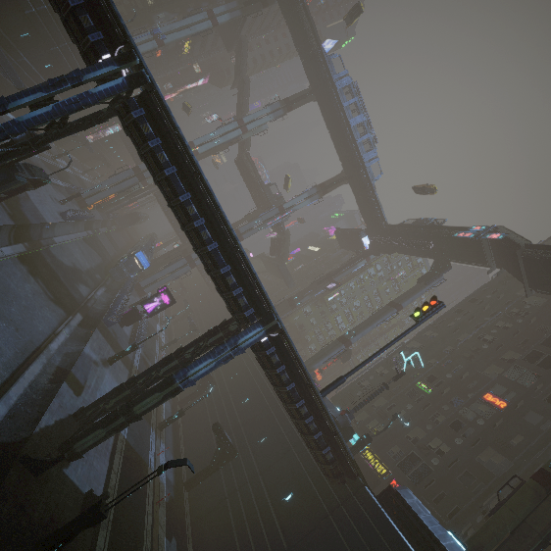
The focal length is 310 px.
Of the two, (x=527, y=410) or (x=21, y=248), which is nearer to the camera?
(x=21, y=248)

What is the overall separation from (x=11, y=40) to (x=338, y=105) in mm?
40521

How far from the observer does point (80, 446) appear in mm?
15295

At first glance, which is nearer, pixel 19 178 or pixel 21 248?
pixel 19 178

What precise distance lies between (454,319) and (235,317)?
128ft

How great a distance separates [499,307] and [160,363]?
46.8 metres

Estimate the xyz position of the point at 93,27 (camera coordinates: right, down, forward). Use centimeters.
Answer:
(-744, -1014, 1242)

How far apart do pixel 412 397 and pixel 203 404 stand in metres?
24.0

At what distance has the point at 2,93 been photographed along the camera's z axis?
33.4 metres

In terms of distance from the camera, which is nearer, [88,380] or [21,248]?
[88,380]

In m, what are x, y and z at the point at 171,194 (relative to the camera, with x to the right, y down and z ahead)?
(-4.97, -3.88, 14.78)

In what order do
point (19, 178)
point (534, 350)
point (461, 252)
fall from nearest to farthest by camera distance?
1. point (19, 178)
2. point (534, 350)
3. point (461, 252)

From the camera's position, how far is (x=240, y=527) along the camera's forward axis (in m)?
21.9

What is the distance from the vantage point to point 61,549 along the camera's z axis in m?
11.3

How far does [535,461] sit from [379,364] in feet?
58.9

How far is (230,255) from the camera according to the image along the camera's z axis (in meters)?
15.8

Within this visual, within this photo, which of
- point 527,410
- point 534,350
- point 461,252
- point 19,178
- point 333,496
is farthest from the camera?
point 461,252

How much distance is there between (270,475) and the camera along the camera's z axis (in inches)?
970

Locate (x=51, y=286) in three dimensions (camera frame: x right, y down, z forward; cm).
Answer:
(-1857, 88, 2600)

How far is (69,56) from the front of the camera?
106ft

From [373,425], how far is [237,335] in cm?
2674

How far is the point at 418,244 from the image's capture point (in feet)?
159

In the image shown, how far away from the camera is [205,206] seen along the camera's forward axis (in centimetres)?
1493
